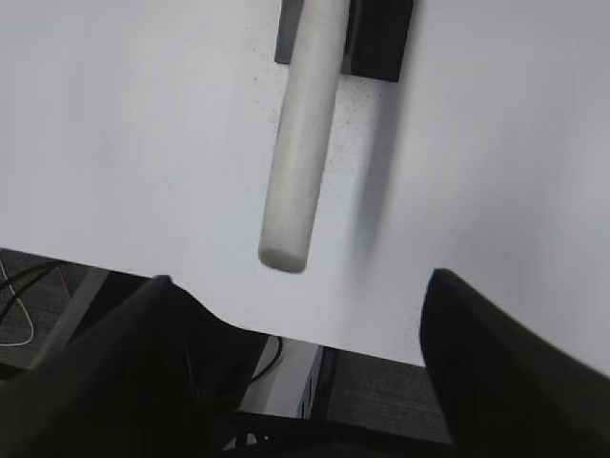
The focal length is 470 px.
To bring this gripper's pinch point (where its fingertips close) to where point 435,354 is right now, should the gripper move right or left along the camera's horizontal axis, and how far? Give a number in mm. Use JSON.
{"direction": "right", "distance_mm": 32}

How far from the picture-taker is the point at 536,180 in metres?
0.302

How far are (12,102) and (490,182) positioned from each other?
0.328m

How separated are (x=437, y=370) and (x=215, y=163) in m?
0.240

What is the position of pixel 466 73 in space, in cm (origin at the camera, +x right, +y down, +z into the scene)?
(9.9, -8.5, 29.3)

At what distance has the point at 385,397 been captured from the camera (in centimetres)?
118.3

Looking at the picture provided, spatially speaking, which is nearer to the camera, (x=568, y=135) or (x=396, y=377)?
(x=568, y=135)

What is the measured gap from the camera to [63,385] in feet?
0.237

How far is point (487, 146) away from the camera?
30.1 centimetres

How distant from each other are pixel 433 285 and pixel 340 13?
10.1 cm

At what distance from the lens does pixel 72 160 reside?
0.330m

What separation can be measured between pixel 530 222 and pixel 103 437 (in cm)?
29.4

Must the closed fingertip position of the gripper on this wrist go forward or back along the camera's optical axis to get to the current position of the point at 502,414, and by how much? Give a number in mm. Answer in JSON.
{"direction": "back", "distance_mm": 42}

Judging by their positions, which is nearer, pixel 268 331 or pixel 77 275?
pixel 268 331

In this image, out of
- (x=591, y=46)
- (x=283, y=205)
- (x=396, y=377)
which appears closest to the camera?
(x=283, y=205)

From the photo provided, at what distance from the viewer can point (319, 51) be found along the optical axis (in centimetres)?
15.9

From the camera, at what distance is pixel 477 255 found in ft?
1.039

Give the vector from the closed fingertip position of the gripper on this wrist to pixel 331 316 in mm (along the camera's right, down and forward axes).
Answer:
(19, 50, 215)

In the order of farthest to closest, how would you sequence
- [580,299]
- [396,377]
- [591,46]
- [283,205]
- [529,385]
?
[396,377] → [580,299] → [591,46] → [283,205] → [529,385]

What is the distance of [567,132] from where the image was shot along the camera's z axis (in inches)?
11.58

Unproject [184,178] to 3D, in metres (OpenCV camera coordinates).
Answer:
(-0.085, -0.022, 0.325)

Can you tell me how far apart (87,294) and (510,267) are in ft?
1.844

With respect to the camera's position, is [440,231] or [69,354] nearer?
[69,354]

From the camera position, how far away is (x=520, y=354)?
80 mm

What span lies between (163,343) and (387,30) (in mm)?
245

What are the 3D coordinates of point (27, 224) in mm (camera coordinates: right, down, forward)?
(-204, 10, 343)

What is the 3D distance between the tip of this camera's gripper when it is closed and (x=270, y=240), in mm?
51
